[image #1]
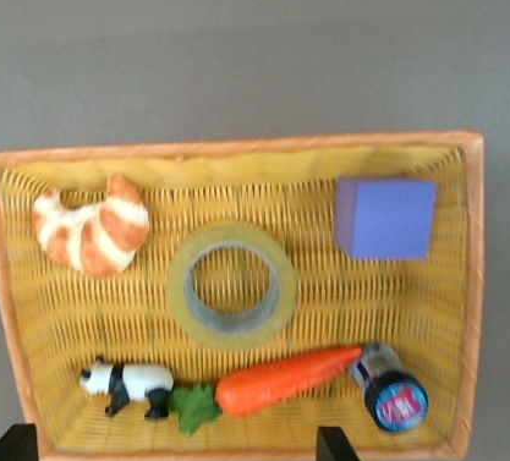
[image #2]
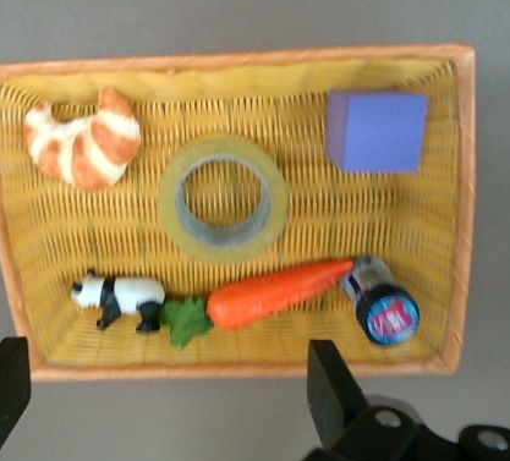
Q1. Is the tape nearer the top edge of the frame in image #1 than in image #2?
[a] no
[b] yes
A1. a

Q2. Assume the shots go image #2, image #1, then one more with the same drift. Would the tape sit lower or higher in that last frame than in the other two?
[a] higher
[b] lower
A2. b

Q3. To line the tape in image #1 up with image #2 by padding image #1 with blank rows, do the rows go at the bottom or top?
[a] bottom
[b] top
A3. a

